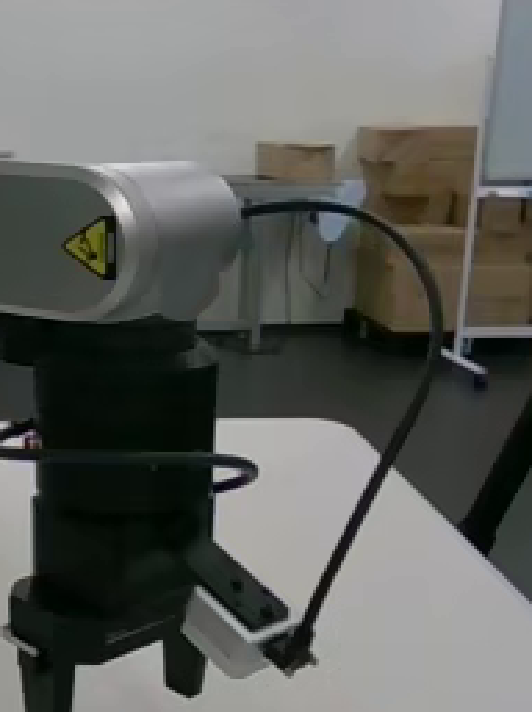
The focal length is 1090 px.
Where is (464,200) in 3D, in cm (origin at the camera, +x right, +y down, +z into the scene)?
(93.9, -73.0, 563.8)

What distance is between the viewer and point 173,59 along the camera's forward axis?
5494 mm

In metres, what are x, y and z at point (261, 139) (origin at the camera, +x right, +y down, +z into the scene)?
(-0.037, -1.050, 5.643)

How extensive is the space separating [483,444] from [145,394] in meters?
3.677

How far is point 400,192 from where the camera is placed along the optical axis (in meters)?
5.667

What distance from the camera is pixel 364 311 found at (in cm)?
590.9

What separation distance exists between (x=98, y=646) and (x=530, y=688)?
1.111 feet

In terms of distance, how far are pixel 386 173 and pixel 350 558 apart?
4881 millimetres

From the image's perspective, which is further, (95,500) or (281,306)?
(281,306)

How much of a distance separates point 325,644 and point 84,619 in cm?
30.0

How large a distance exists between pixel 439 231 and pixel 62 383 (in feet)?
16.758

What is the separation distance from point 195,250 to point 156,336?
0.133 ft

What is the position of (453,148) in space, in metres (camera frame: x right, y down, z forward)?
(0.875, -0.975, 5.612)

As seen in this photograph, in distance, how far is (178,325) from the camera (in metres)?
0.496

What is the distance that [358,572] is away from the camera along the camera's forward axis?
0.884 m

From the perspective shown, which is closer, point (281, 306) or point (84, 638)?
point (84, 638)

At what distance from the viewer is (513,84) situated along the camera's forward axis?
503.8cm

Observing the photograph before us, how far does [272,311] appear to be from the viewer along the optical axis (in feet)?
19.367

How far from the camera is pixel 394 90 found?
577.3 centimetres

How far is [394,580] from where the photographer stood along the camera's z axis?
0.869m
